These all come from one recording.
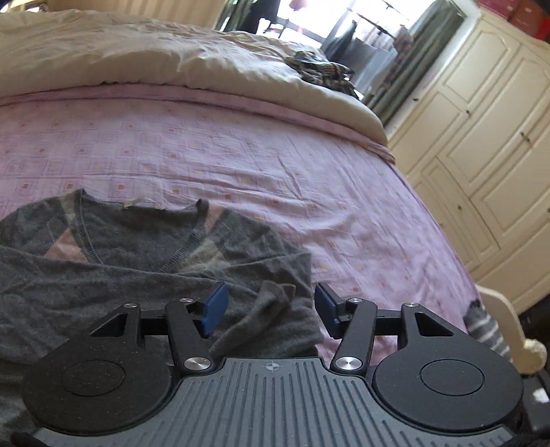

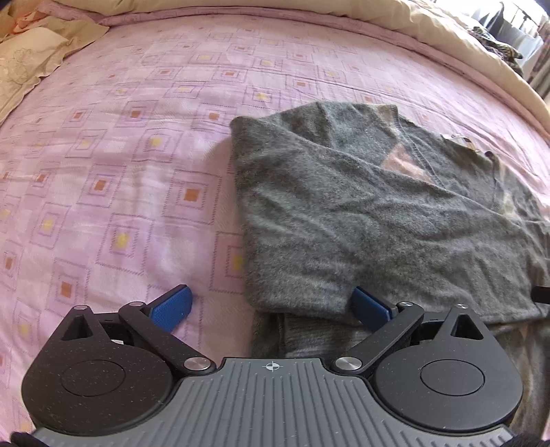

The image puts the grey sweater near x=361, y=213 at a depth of 160 millimetres.
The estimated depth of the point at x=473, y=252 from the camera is 163 millimetres.
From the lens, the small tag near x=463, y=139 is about 243 millimetres away.
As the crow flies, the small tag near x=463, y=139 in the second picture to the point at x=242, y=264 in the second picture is 306 millimetres.
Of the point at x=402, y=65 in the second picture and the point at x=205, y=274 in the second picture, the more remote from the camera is the point at x=402, y=65 in the second picture.
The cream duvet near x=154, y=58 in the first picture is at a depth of 417 millimetres.
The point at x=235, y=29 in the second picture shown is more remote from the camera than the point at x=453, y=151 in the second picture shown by 84 millimetres.
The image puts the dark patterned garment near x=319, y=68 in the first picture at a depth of 839 millimetres.
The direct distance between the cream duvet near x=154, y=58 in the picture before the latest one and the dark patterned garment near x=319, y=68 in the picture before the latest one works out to 655 millimetres.
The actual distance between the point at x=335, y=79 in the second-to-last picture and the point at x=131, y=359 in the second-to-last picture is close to 1079 millimetres.
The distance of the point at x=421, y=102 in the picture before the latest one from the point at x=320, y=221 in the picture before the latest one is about 1811 millimetres.
